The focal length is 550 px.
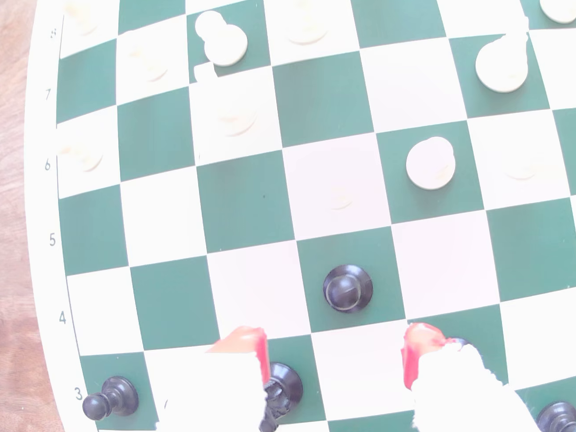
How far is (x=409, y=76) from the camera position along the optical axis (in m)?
0.21

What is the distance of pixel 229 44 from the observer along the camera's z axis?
22.2 cm

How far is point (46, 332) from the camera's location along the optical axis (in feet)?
0.76

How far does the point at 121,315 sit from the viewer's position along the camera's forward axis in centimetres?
22.5

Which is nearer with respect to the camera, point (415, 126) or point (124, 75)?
point (415, 126)

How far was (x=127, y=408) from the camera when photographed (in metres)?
0.21

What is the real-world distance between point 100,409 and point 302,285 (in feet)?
0.32

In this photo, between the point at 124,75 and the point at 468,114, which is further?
the point at 124,75

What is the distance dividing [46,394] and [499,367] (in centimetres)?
21.1

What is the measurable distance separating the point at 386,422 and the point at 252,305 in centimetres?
7.1

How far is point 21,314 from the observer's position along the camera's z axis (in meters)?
0.24

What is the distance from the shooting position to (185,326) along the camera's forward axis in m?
0.22

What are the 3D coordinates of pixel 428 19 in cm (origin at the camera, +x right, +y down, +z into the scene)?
(5.7, -8.4, 21.3)

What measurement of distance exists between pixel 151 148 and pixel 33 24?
120mm

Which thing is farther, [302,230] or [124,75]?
[124,75]

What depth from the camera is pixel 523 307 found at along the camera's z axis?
0.642 ft

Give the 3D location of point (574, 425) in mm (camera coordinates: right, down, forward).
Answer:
(104, 79, 167)

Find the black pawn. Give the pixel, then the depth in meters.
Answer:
(347, 288), 0.198 meters
